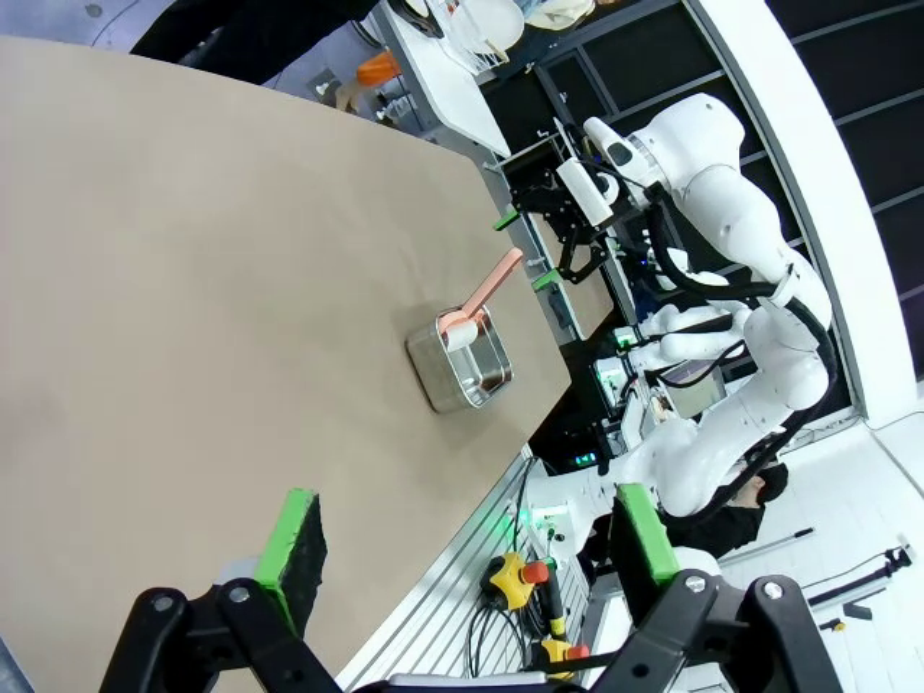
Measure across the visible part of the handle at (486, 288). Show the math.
Actual size ≈ 10.9 cm
Edge pixels: (465, 314), (519, 250)
Apparent size = √((519 - 465)² + (314 - 250)²) = 84 px
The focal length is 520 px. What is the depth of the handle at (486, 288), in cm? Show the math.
Depth = focal length · actual size / apparent size = 520 · 10.9 / 84 = 67.5 cm
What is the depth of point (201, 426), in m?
0.351
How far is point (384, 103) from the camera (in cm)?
268.4
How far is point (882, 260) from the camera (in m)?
3.156
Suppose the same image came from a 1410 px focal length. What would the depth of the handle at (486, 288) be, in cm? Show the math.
Depth = focal length · actual size / apparent size = 1410 · 10.9 / 84 = 183.0 cm
